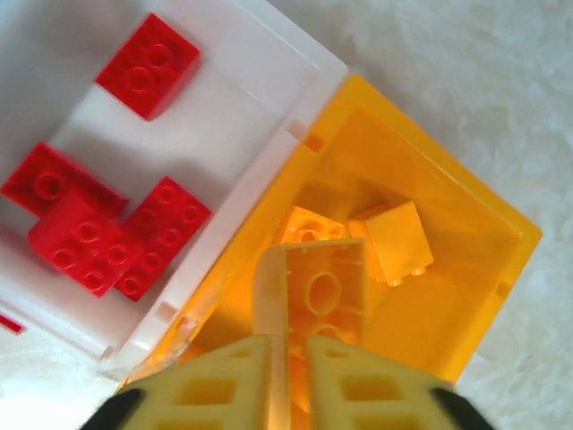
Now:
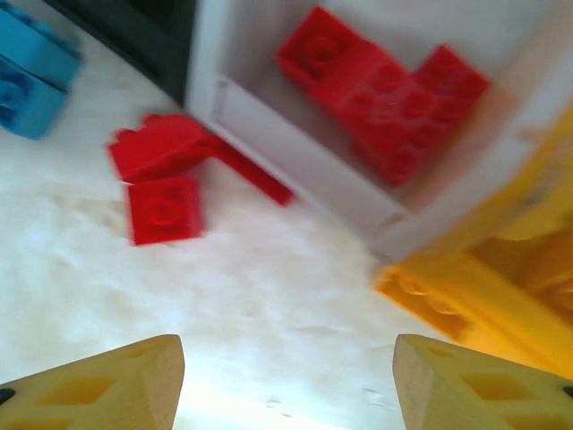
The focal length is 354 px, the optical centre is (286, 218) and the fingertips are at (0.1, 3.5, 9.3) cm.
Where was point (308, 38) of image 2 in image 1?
[34, 173]
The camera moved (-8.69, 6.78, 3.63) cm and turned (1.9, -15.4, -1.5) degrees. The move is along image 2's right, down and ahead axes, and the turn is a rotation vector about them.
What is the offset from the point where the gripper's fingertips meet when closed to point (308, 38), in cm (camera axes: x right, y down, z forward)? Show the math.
Same point in image 1: (34, 173)
Lens distortion: small
With the camera's turn undone = (34, 173) rotated by (-1.9, 15.4, 1.5) degrees = (158, 186)
Disparity in x = 158 - 308 = -150 px
Pixels from centre = 158 - 286 = -128 px
Depth = (focal length · move right - pixels from centre · move ahead) / disparity = (354 · (-8.69) - (-128) · 3.63) / (-150) = (-3076.26 - (-464.64)) / (-150) = -2611.62 / (-150) = 17.4 cm
Right of the camera = (x - centre x) · depth / focal length = (308 - 286) · 17.4 / 354 = 1.1 cm
Down from the camera = (y - centre y) · depth / focal length = (38 - 218) · 17.4 / 354 = -8.8 cm
From the fingertips = (right, down, depth) - fingertips = (1.1, -8.8, 17.4) - (0.1, 3.5, 9.3) = (1.0, -12.3, 8.1) cm
Is that point where the fingertips would close? no
